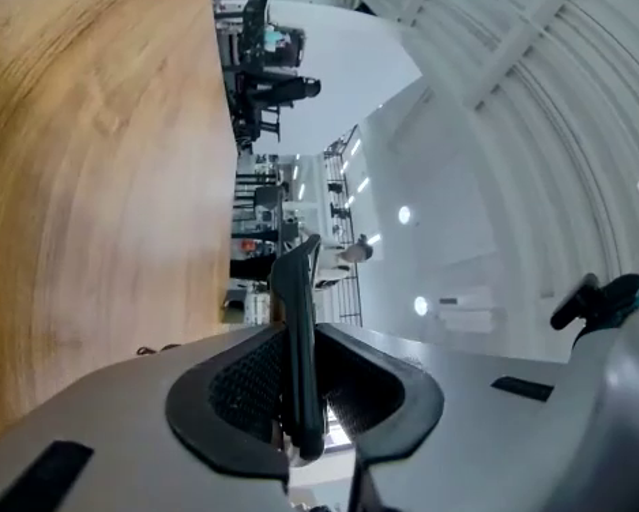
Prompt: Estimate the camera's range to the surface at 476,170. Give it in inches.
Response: Around 59.9 inches

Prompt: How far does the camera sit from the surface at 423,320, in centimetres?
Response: Around 618.2 centimetres

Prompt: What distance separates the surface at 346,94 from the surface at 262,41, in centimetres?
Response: Around 296.8 centimetres

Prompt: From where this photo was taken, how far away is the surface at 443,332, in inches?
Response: Around 212.6 inches

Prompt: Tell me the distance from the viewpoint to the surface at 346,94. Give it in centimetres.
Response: Around 323.9 centimetres

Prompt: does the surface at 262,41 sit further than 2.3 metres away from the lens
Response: No

